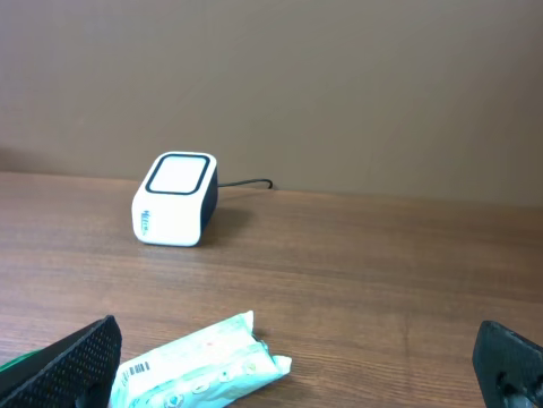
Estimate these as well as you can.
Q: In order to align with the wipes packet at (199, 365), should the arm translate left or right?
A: left
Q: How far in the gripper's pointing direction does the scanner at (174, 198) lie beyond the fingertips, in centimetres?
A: 34.1cm
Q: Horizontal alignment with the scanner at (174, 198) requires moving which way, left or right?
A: left
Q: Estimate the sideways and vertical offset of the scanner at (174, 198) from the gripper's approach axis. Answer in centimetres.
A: left 15.4cm, then down 11.2cm
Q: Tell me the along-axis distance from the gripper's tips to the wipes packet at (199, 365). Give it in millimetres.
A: 120mm
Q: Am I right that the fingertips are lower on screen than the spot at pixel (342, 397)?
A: no
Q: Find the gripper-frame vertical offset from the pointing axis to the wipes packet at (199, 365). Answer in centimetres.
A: down 14.6cm
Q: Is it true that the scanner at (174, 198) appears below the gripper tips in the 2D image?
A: no
